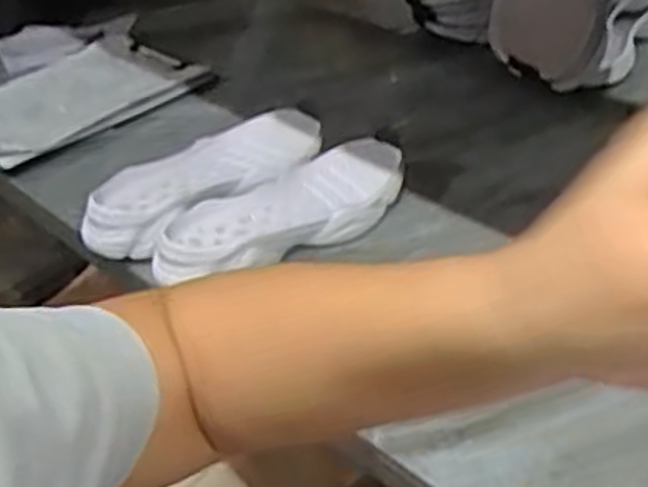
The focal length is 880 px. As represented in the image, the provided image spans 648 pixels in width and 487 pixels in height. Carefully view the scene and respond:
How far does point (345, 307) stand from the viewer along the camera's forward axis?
32.5cm

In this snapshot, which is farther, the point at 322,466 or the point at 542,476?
the point at 322,466

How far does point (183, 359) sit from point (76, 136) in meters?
0.685

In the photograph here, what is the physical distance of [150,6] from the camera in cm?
140.0

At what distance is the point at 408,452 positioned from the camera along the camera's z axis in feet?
2.039

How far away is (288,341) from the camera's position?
1.121ft

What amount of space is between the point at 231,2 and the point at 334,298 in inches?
42.67

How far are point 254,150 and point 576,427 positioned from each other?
45.2cm

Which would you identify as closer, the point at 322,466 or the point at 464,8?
the point at 464,8

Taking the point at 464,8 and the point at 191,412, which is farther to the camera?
the point at 464,8

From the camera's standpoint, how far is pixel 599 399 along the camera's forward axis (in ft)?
2.121

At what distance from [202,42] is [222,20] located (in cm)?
6.9

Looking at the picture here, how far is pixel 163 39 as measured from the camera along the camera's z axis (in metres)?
1.232

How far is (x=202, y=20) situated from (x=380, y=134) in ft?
1.628

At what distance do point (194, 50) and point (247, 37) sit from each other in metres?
0.077

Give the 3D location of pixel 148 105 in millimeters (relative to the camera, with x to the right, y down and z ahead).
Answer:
(-215, -169, 1067)

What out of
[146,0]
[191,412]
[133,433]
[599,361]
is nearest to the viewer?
[599,361]

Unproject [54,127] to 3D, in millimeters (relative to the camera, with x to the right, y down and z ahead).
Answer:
(-317, -137, 1021)

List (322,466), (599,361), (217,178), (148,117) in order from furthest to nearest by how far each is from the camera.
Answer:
1. (322,466)
2. (148,117)
3. (217,178)
4. (599,361)

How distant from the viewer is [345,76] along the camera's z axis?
1.133m

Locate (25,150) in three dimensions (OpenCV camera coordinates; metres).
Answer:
(-0.335, -0.105, 0.973)

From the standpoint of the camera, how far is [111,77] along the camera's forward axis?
1.141 meters

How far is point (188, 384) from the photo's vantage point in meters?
0.369
